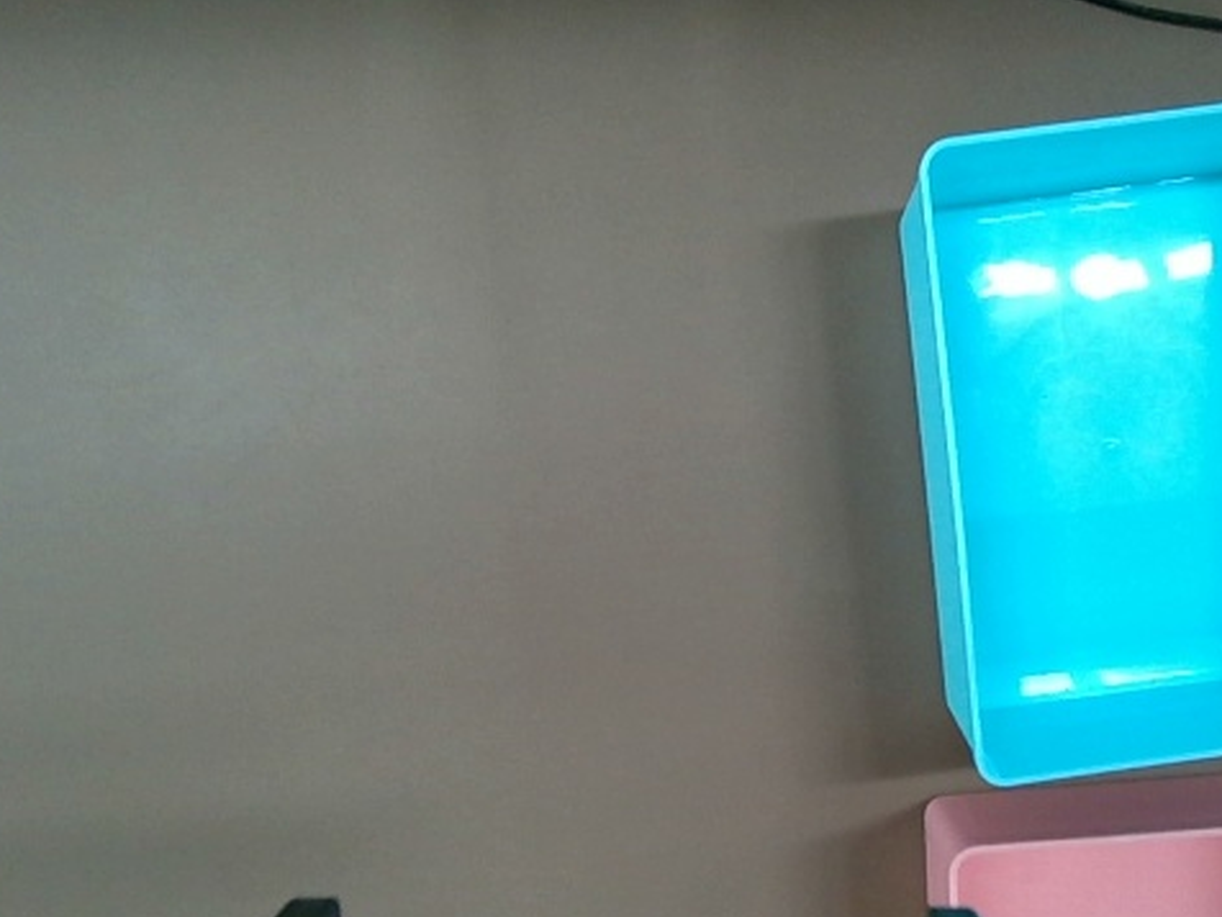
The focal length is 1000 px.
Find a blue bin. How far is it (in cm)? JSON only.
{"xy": [1171, 317], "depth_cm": 58.1}
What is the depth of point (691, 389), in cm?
58.1
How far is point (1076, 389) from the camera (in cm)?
58.5
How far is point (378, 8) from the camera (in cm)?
55.4
